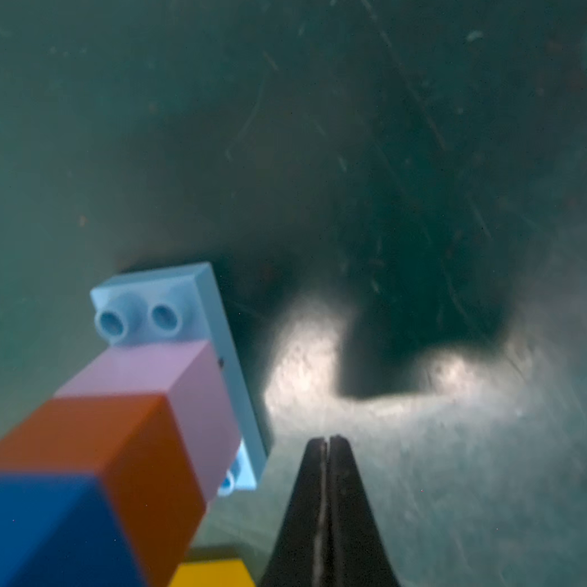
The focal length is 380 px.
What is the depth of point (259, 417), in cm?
11.3
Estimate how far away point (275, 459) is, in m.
0.117
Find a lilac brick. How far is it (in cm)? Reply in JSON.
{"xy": [177, 370], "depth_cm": 8.4}
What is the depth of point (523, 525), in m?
0.105
